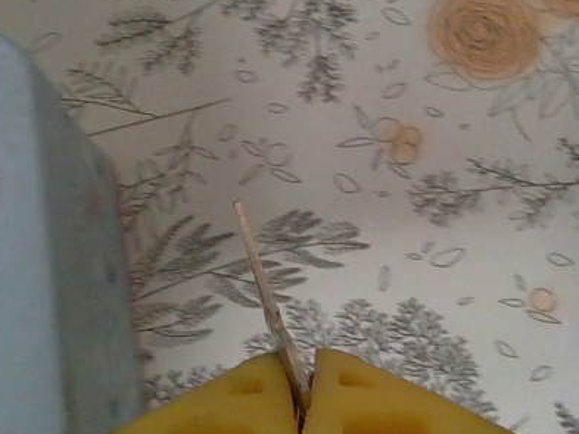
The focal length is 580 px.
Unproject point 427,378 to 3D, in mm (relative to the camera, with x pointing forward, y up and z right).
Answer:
(175, -48, 41)

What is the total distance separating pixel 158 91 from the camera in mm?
188

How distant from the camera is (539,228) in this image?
18.5cm

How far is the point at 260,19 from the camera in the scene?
195mm

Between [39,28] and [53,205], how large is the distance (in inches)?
4.39

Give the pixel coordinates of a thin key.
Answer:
(264, 278)

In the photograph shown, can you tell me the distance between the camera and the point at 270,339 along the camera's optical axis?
17.5 centimetres

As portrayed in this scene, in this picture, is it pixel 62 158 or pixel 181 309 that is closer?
pixel 62 158

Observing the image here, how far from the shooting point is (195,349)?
0.174 m

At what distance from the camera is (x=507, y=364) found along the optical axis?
17.7 centimetres

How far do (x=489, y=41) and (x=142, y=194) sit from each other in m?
0.130

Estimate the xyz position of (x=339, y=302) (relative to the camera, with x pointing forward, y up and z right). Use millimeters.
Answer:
(178, -26, 15)

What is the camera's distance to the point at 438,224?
18.4 centimetres

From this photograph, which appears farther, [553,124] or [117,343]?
[553,124]

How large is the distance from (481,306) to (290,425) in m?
0.124

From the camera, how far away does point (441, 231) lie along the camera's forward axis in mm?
183

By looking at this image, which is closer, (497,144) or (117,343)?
(117,343)

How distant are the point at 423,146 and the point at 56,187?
0.392 ft
